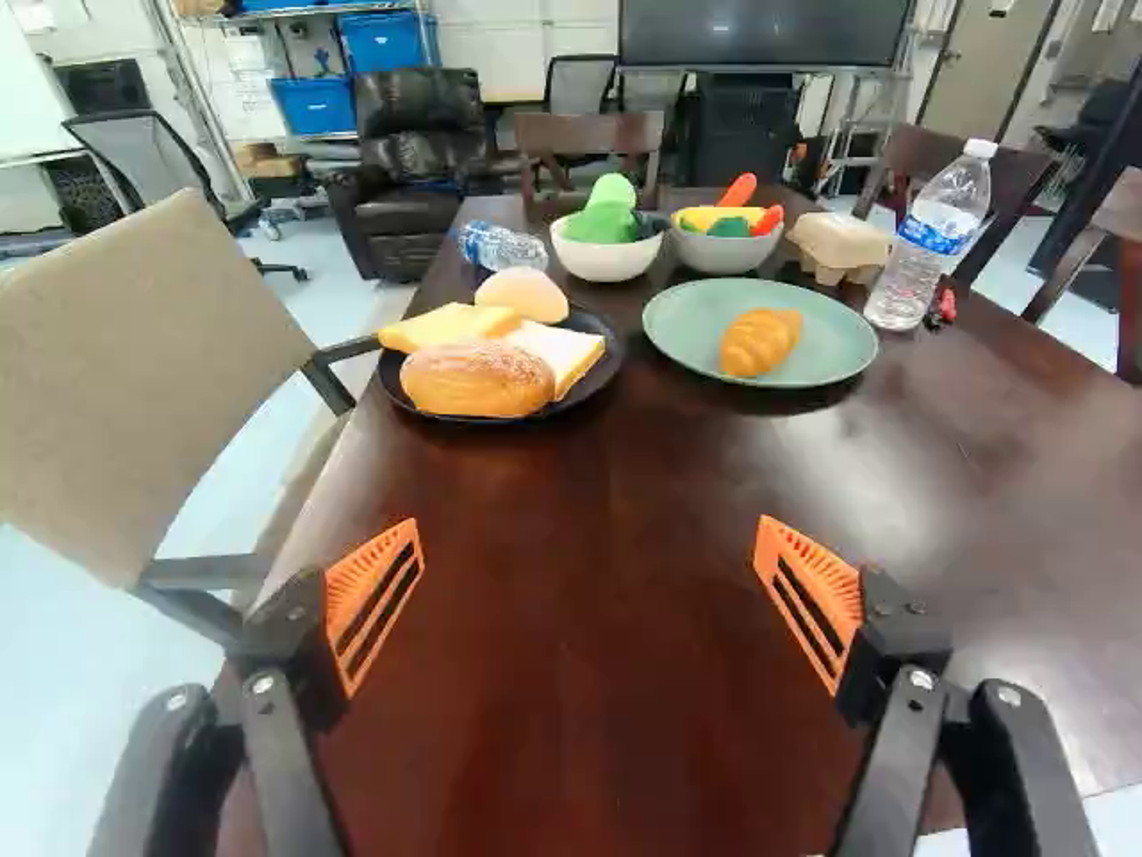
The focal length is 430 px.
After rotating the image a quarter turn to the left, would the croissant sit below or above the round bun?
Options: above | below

above

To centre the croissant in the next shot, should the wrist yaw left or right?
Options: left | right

right

